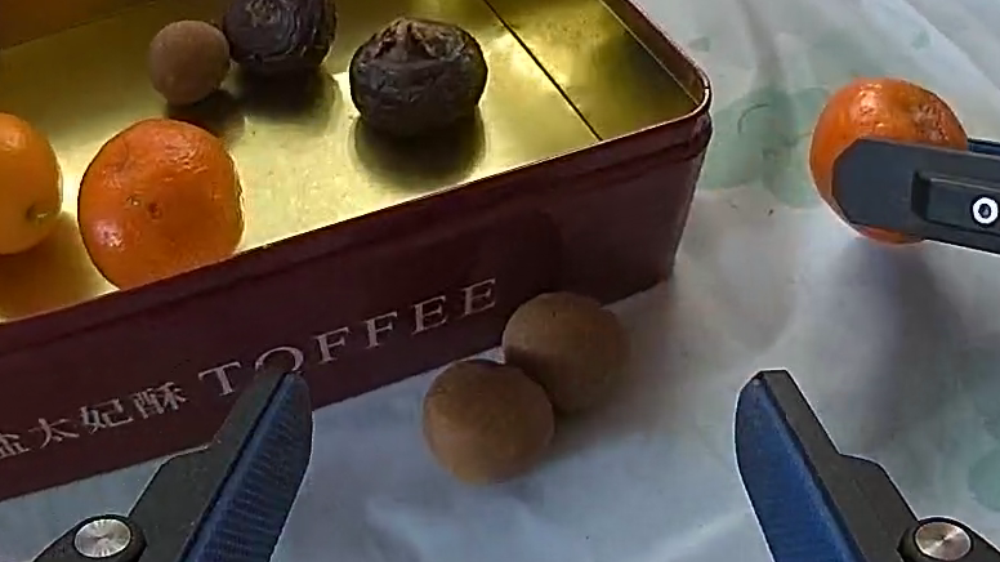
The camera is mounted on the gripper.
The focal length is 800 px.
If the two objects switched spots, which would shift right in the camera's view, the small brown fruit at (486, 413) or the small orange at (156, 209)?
the small orange
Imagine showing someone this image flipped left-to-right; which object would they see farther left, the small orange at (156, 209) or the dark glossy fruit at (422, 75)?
the dark glossy fruit
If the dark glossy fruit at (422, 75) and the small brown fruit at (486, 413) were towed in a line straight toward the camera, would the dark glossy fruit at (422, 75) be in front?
no
